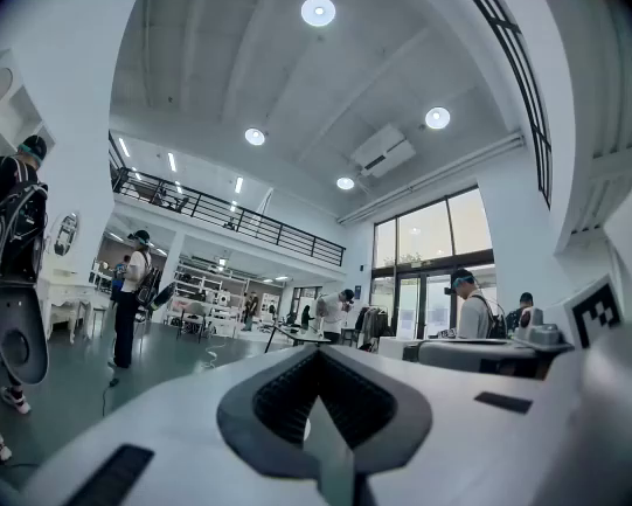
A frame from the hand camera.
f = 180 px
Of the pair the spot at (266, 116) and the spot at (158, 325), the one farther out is the spot at (266, 116).
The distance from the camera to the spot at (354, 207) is 6.46 m.
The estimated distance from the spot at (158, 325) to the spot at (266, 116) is 6.31 m.
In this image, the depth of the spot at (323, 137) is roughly 4.68 m.
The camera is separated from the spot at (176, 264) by 3.75 m.
